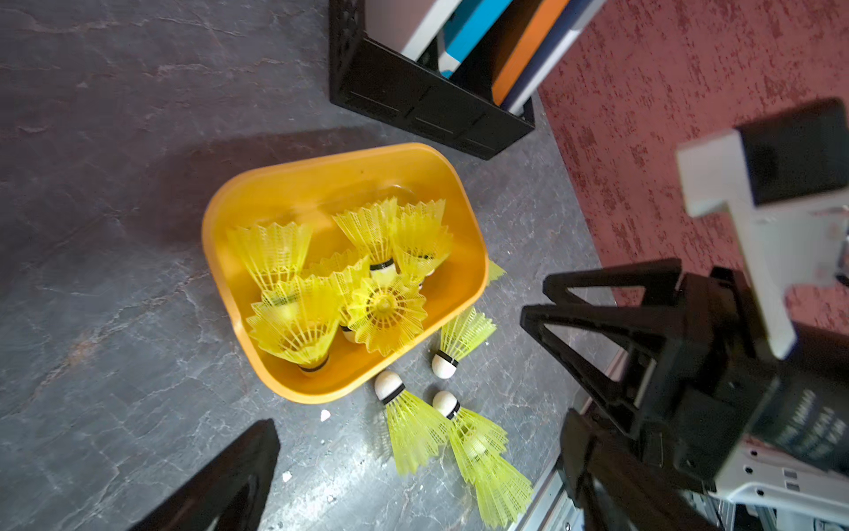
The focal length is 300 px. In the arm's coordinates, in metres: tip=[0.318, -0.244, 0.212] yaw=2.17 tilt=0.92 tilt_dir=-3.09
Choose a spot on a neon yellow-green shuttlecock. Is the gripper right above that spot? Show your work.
Neon yellow-green shuttlecock: pixel (269, 249)
Spot straight below the gripper: (308, 392)
Gap right in the image: about -0.033 m
Gap up in the image: about 0.093 m
Image right, in the arm's axes = (cos(yaw), sin(yaw)) = (cos(2.17), sin(2.17)) = (-0.564, 0.826)
Image up, in the arm's axes = (-sin(yaw), cos(yaw)) = (-0.826, -0.564)
Move = gap right * image right + gap up * image up = -0.033 * (-0.564, 0.826) + 0.093 * (-0.826, -0.564) = (-0.058, -0.080) m
Target = tip + move = (0.318, -0.244) + (-0.058, -0.080) = (0.260, -0.324) m
Distance to move = sqrt((-0.058)^2 + (-0.080)^2) = 0.099 m
Lined up (within 0.02 m)? 0.099 >= 0.02, so no
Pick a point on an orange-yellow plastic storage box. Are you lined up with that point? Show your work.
Orange-yellow plastic storage box: pixel (305, 190)
Spot straight below the gripper: (308, 392)
Gap right in the image: about -0.008 m
Gap up in the image: about 0.155 m
Image right, in the arm's axes = (cos(yaw), sin(yaw)) = (cos(2.17), sin(2.17)) = (-0.564, 0.826)
Image up, in the arm's axes = (-sin(yaw), cos(yaw)) = (-0.826, -0.564)
Move = gap right * image right + gap up * image up = -0.008 * (-0.564, 0.826) + 0.155 * (-0.826, -0.564) = (-0.124, -0.094) m
Target = tip + move = (0.318, -0.244) + (-0.124, -0.094) = (0.194, -0.338) m
Distance to move = sqrt((-0.124)^2 + (-0.094)^2) = 0.156 m
Lined up (within 0.02 m)? 0.156 >= 0.02, so no
